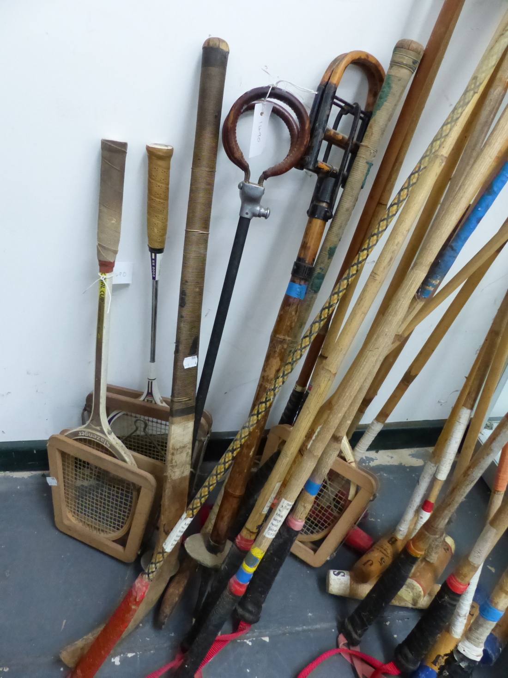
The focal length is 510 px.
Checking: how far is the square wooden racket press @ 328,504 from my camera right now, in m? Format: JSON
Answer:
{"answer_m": 1.008}
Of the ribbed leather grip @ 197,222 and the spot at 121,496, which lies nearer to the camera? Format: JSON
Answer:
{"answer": "ribbed leather grip @ 197,222"}
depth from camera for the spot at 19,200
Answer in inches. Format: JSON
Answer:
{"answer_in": 31.8}
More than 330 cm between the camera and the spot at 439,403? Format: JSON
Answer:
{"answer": false}
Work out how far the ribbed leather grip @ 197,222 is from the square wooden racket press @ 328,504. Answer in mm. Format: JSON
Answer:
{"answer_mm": 596}
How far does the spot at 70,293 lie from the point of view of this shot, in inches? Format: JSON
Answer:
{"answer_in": 35.7}
